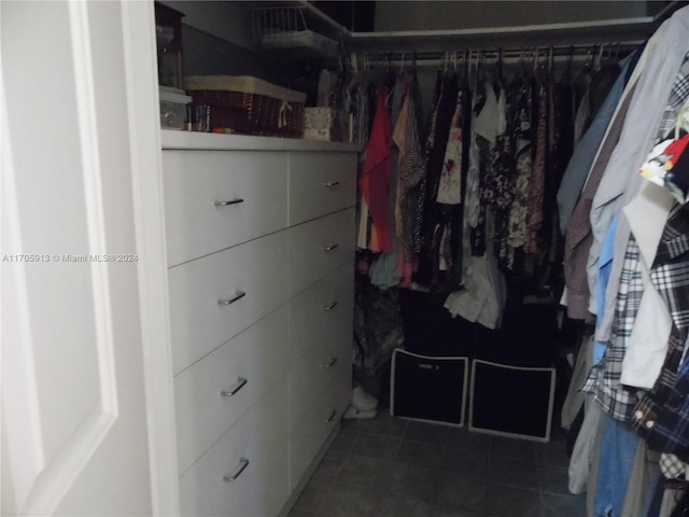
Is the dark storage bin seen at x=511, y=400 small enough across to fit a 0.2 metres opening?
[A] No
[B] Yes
A
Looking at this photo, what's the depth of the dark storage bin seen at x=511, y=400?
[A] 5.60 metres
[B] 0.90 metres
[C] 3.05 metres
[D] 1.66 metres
C
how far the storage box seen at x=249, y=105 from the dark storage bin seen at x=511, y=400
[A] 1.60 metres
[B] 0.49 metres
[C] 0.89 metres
A
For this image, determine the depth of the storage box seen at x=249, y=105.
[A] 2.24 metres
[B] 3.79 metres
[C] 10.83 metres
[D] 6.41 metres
A
